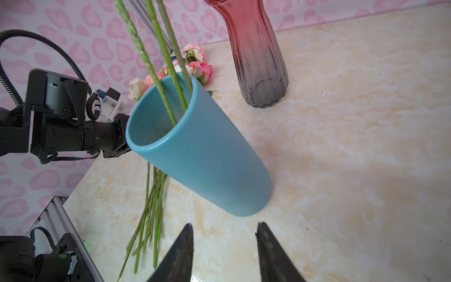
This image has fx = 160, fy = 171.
1. Under the rule 'ignore the pink vase located at column 260, row 67 unless it is the nearer of it and the blue vase located at column 202, row 152 to the lens', is the pink vase located at column 260, row 67 ignored?
yes
2. Taking image rows numbered from the top, is the row of the blue vase located at column 202, row 152 minus the row of the pink vase located at column 260, row 67 positive or negative?
positive
3. First claim: the blue vase located at column 202, row 152 is nearer the camera than the pink vase located at column 260, row 67. Second claim: the pink vase located at column 260, row 67 is nearer the camera than the blue vase located at column 202, row 152. Which is false, the first claim or the second claim?
the second claim
